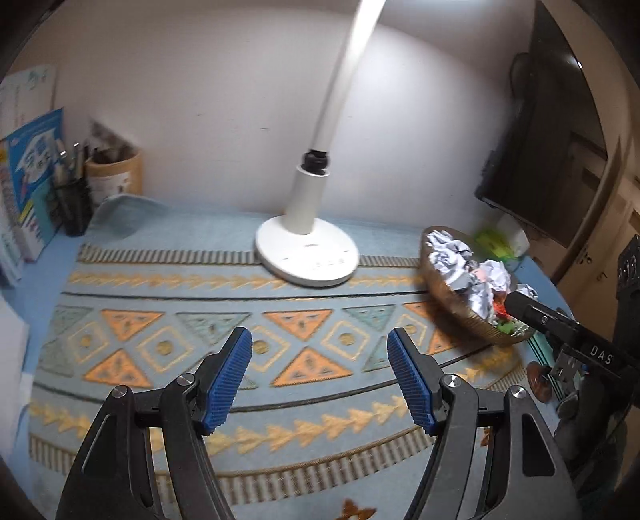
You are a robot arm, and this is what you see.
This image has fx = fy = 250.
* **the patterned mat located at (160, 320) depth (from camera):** 22.3 cm
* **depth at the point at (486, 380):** 26.7 cm
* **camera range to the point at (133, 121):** 24.7 cm
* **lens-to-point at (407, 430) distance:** 20.1 cm
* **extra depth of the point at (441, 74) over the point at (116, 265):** 5.0 cm
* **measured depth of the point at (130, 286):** 23.8 cm
